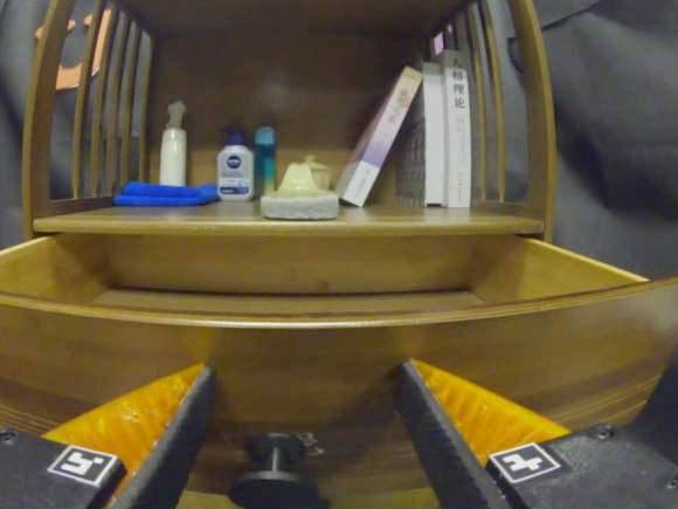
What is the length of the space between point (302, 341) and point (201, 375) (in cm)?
4.3

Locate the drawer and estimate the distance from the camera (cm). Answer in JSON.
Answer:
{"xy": [290, 345], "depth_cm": 14.3}

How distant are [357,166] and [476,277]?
0.236m

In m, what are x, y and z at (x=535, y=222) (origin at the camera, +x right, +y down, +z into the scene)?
(0.205, -0.033, 0.350)

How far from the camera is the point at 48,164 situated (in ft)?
0.997

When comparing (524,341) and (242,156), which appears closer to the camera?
(524,341)

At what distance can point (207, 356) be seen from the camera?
141mm

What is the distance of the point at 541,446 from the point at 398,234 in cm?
27.2

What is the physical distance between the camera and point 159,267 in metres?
0.403

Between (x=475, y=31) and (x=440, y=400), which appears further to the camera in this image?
(x=475, y=31)

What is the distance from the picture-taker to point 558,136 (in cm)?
86.8

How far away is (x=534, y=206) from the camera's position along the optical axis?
36.6cm

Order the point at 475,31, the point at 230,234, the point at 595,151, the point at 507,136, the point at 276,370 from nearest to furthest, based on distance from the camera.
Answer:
the point at 276,370
the point at 230,234
the point at 475,31
the point at 595,151
the point at 507,136

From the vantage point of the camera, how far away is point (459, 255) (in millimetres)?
432

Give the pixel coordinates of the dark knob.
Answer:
[278, 486]

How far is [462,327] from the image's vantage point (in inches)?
5.92

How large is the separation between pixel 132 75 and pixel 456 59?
1.696 feet

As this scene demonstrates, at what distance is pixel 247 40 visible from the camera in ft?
1.871

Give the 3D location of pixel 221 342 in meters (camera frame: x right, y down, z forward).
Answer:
(-0.046, 0.041, 0.140)
